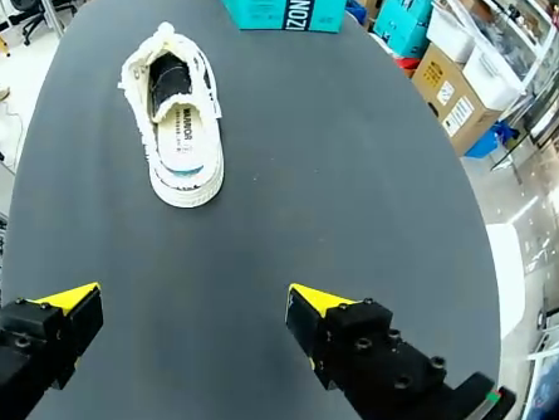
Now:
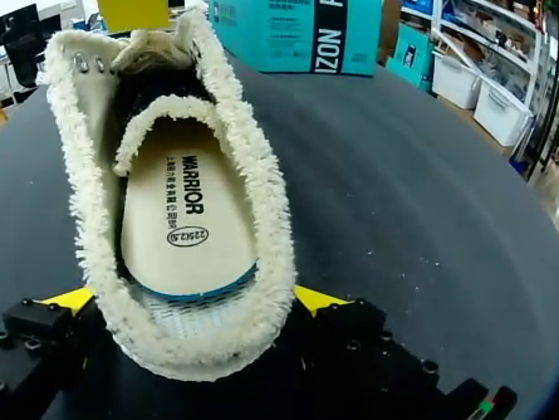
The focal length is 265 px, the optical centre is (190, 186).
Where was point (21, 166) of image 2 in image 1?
[84, 106]
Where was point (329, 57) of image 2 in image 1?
[298, 19]
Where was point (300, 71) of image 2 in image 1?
[274, 28]
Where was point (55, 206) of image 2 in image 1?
[118, 130]
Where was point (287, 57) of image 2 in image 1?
[263, 18]
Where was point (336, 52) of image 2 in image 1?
[304, 15]
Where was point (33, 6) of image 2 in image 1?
out of view
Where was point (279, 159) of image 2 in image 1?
[238, 103]
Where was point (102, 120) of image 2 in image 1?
[151, 94]
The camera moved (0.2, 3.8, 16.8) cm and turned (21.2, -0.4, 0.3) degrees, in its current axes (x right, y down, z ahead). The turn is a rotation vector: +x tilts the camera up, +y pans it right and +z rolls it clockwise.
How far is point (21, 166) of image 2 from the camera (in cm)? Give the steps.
In image 1: (84, 106)
Lens distortion: too large to triangulate
Estimated depth ≈ 21.1 cm
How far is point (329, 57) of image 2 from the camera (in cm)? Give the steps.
In image 1: (298, 19)
Lens distortion: too large to triangulate
Estimated depth ≈ 31.9 cm
